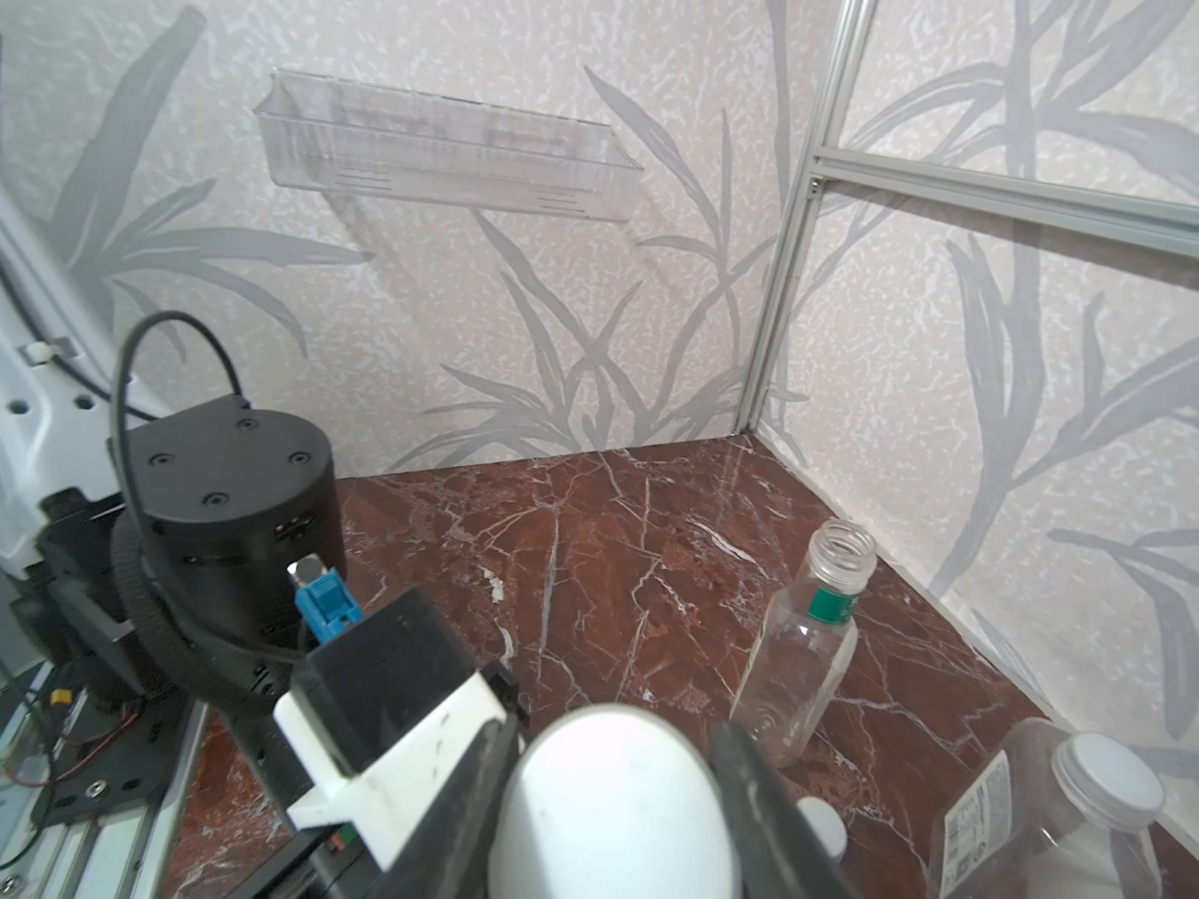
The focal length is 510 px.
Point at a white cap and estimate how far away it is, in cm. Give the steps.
Pixel: (1107, 781)
Opposite edges: (1081, 811), (1133, 753)
Size in pixels = sqrt((1133 - 1081)**2 + (811 - 753)**2) = 78 px
True size ~ 4.2 cm
Distance from the camera = focal length * true size / size in pixels = 510 * 4.2 / 78 = 27.5 cm
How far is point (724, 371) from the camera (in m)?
0.852
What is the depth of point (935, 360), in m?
0.591
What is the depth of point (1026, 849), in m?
0.276
